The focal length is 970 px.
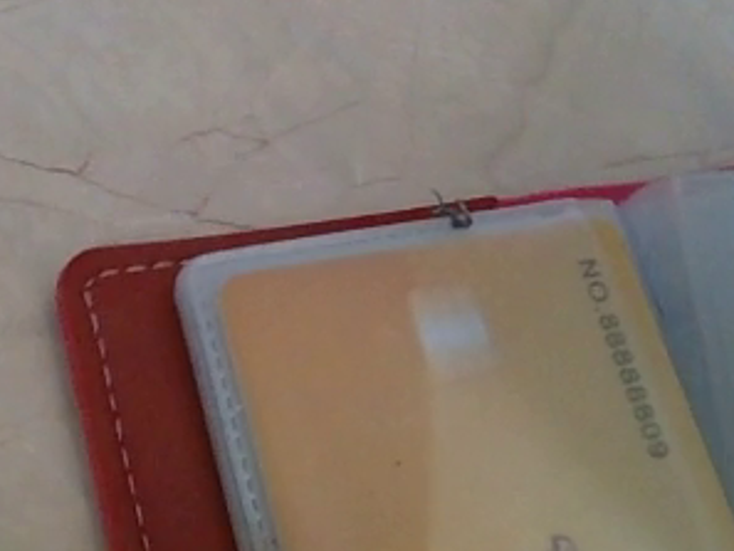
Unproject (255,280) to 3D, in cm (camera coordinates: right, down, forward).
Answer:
(-1.2, 0.1, 10.7)

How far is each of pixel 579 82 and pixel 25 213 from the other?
0.085 metres

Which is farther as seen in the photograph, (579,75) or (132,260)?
(579,75)

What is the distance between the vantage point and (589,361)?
11.7 cm

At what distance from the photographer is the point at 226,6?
5.04 inches

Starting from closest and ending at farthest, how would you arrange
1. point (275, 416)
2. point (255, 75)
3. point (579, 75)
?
point (275, 416) → point (255, 75) → point (579, 75)

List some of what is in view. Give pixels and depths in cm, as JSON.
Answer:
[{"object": "red card holder", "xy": [127, 490], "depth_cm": 9.9}, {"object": "gold credit card", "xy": [502, 418], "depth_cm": 11.0}]

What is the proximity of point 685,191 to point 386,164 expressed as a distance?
40mm

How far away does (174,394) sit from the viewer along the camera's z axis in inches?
4.05

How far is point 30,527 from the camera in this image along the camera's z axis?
0.096 m

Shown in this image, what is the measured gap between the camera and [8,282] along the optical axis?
0.103 metres

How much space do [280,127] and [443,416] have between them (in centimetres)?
4.3

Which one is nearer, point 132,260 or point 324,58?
point 132,260

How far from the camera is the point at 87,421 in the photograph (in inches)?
3.93

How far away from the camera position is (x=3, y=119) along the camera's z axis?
0.109m

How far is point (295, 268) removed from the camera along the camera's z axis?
10.9 centimetres

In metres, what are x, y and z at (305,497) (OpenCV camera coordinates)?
(-0.006, 0.023, 0.099)

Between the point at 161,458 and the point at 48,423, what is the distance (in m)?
0.013
